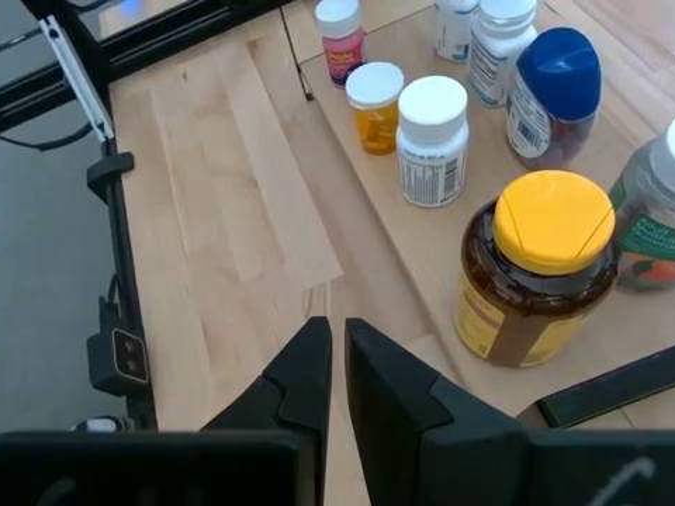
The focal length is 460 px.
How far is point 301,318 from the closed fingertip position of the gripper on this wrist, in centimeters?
29.0

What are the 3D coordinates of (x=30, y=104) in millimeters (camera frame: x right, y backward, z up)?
(-428, -602, 207)

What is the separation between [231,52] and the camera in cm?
58.9

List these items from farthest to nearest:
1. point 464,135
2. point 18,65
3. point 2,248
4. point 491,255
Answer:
point 18,65, point 2,248, point 464,135, point 491,255

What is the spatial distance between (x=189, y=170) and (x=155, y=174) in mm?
43

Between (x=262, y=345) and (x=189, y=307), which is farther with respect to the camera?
(x=189, y=307)

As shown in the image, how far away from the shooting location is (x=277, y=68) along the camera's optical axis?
55.6 centimetres

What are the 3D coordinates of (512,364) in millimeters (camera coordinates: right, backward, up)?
(109, -296, -70)

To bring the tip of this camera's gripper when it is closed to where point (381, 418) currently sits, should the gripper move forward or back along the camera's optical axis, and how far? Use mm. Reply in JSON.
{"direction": "back", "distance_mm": 29}

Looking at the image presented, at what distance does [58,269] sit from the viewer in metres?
1.572

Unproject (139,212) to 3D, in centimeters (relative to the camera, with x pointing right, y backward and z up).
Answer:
(-21.8, -48.7, 4.4)

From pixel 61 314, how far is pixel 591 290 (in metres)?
1.650

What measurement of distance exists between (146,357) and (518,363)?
0.303 metres

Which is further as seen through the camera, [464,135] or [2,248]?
[2,248]

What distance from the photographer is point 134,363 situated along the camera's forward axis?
1.215 feet

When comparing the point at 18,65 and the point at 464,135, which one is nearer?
the point at 464,135

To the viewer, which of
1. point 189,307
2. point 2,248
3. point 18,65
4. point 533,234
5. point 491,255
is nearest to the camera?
point 533,234

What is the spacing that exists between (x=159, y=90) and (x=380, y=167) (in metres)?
0.352

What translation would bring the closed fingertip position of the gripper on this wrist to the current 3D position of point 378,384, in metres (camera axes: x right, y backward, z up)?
(0.006, 0.029, -0.003)

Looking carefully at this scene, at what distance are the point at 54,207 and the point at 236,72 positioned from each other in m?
1.533

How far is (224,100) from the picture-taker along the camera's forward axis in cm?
54.8

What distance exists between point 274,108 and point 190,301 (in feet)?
0.799

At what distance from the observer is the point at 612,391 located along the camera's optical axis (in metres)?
0.170

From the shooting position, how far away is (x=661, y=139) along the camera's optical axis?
24.3 cm

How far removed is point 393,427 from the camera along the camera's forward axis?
0.074 metres

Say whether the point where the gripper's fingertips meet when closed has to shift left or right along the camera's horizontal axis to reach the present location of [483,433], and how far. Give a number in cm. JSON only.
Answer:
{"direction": "right", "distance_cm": 1.7}

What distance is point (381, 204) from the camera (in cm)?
38.6
